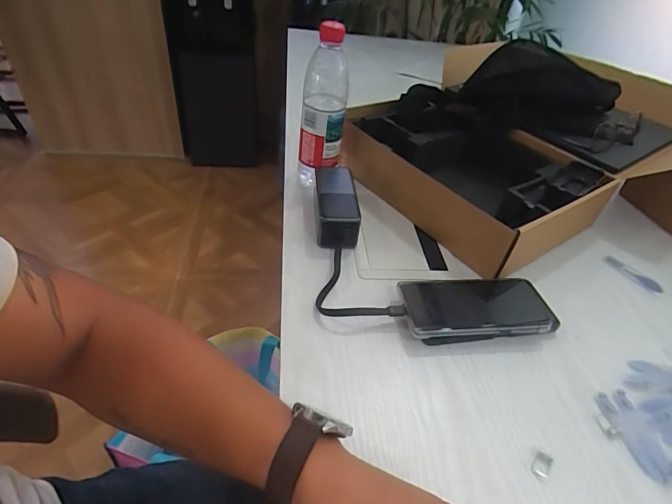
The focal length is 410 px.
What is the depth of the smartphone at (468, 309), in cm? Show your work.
Opposite edges: (405, 315), (549, 307)
Real size across the line of sight ≈ 16.1 cm
Size in the image = √((549 − 405)² + (315 − 307)²) = 144 px
Distance from the camera = focal length × real size ÷ size in the image = 410 × 16.1 ÷ 144 = 45.8 cm
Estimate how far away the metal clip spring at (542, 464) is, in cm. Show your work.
Opposite edges: (546, 452), (537, 476)
Real size across the line of sight ≈ 2.2 cm
Size in the image = √((546 − 537)² + (476 − 452)²) = 26 px
Distance from the camera = focal length × real size ÷ size in the image = 410 × 2.2 ÷ 26 = 34.7 cm
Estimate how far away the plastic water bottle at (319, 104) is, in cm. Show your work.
Opposite edges: (325, 20), (312, 185)
Real size across the line of sight ≈ 23.3 cm
Size in the image = √((325 − 312)² + (185 − 20)²) = 166 px
Distance from the camera = focal length × real size ÷ size in the image = 410 × 23.3 ÷ 166 = 57.5 cm
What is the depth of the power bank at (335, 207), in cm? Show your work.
Opposite edges: (336, 166), (335, 247)
Real size across the line of sight ≈ 11.0 cm
Size in the image = √((336 − 335)² + (247 − 166)²) = 81 px
Distance from the camera = focal length × real size ÷ size in the image = 410 × 11.0 ÷ 81 = 55.7 cm
